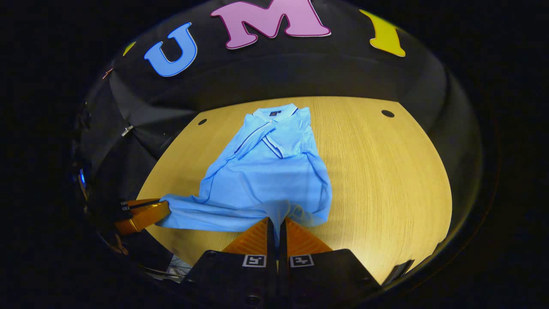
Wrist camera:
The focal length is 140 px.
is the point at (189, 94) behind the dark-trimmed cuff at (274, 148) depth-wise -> yes
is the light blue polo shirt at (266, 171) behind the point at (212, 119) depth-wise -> no
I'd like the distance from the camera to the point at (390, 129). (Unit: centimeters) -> 29.9 cm
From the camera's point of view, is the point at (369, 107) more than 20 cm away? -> yes
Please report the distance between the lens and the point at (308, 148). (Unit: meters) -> 0.310 m
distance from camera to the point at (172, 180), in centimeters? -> 36.2 cm
